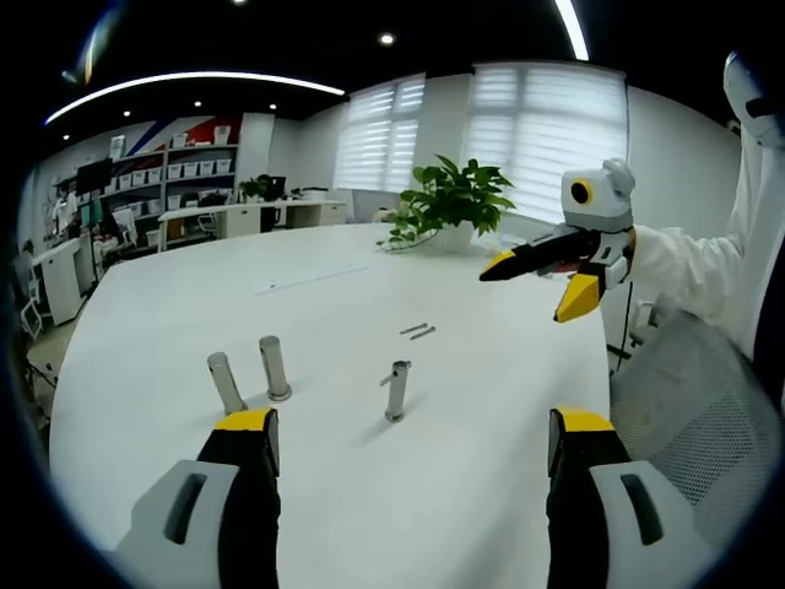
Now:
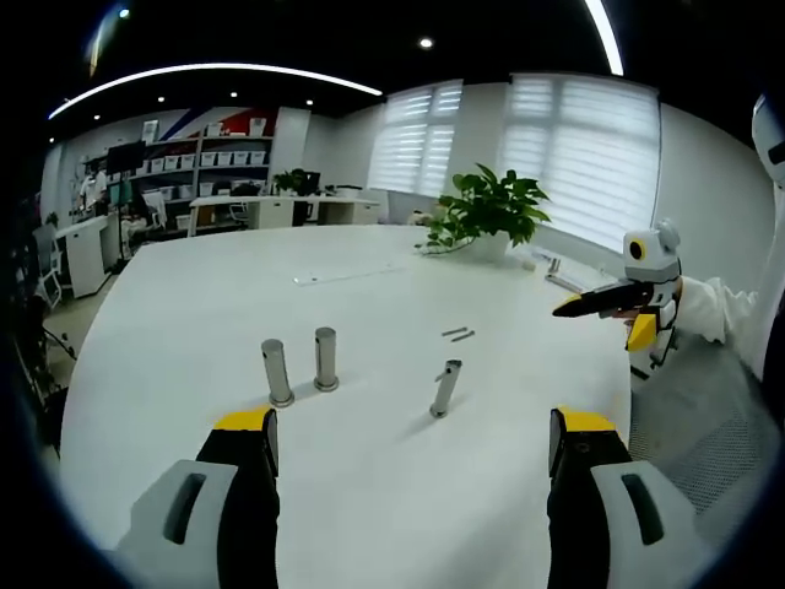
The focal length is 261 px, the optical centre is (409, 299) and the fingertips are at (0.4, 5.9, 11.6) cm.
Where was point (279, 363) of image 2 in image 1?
[226, 376]
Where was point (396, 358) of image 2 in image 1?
[350, 362]
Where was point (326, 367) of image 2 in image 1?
[276, 376]
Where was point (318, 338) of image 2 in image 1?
[262, 347]
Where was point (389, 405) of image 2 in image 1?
[341, 412]
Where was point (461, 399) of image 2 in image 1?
[419, 399]
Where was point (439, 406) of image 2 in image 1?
[394, 410]
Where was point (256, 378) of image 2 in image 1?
[213, 392]
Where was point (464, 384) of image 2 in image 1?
[418, 385]
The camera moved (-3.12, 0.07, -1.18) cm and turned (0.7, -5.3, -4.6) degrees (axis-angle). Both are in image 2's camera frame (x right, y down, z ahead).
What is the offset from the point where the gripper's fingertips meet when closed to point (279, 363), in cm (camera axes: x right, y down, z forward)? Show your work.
Same point in image 1: (226, 376)
Lens distortion: too large to triangulate
Estimated depth ≈ 19.7 cm
Right of the camera ≈ -11.0 cm
Down from the camera ≈ 5.4 cm
From the fingertips = (right, down, depth) - fingertips = (-11.0, 5.4, 19.7) - (0.4, 5.9, 11.6) = (-11.4, -0.5, 8.1) cm
Would closing now pinch that exact spot? no
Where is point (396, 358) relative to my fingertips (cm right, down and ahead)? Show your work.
Same point in image 1: (350, 362)
Lens distortion: too large to triangulate
Estimated depth ≈ 31.4 cm
Right of the camera ≈ -1.6 cm
Down from the camera ≈ 7.3 cm
From the fingertips = (right, down, depth) - fingertips = (-1.6, 7.3, 31.4) - (0.4, 5.9, 11.6) = (-2.0, 1.4, 19.8) cm
Would closing now pinch that exact spot? no
